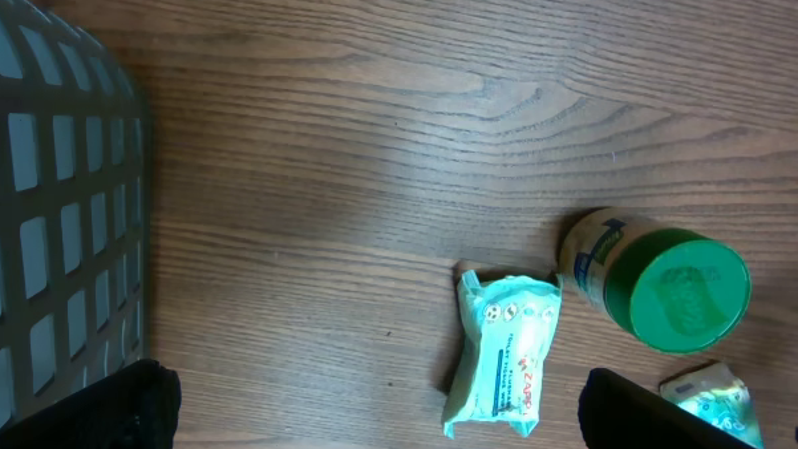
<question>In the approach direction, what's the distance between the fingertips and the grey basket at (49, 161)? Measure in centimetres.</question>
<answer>Something like 7.1 cm.</answer>
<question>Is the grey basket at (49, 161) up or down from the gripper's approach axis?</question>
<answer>It's up.</answer>
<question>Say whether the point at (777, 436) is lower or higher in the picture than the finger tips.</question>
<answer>In the picture, the point at (777, 436) appears lower than the finger tips.</answer>
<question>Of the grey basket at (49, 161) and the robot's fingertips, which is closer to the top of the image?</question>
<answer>The grey basket at (49, 161) is closer to the top edge than the robot's fingertips.</answer>
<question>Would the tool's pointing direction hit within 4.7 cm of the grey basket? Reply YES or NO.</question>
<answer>NO</answer>
